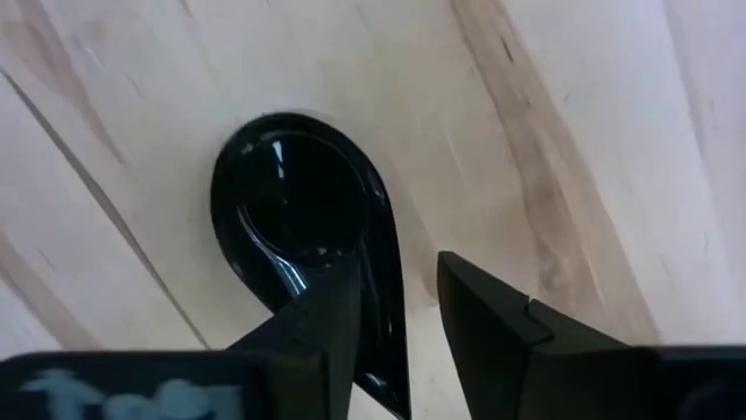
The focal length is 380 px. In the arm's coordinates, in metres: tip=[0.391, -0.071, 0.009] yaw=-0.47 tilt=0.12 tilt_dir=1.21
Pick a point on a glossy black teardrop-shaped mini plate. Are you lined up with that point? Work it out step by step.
Glossy black teardrop-shaped mini plate: pixel (304, 217)
Where the gripper would land: (404, 256)
Gap right in the image ≈ -0.030 m
Gap up in the image ≈ 0.014 m
Image right, in the arm's axes = (cos(yaw), sin(yaw)) = (cos(-0.47), sin(-0.47)) = (0.892, -0.453)
Image up, in the arm's axes = (-sin(yaw), cos(yaw)) = (0.453, 0.892)
Move = gap right × image right + gap up × image up = -0.030 × (0.892, -0.453) + 0.014 × (0.453, 0.892) = (-0.020, 0.026) m
New position = tip + move = (0.391, -0.071) + (-0.020, 0.026) = (0.371, -0.045) m
Length of the move = √((-0.020)² + 0.026²) = 0.033 m
Lined up (within 0.02 m)? 0.033 ≥ 0.02, so no
